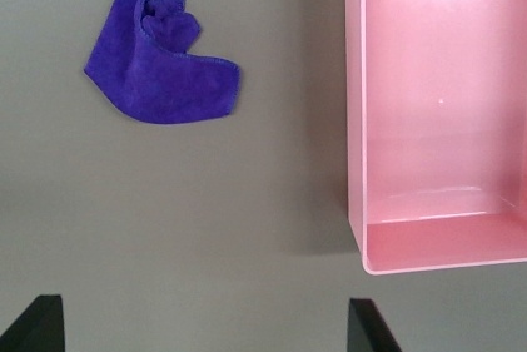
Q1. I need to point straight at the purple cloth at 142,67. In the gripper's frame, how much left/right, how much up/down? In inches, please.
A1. 3.8 to the left; 3.5 up

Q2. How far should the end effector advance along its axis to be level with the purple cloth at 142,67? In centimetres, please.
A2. 37.5

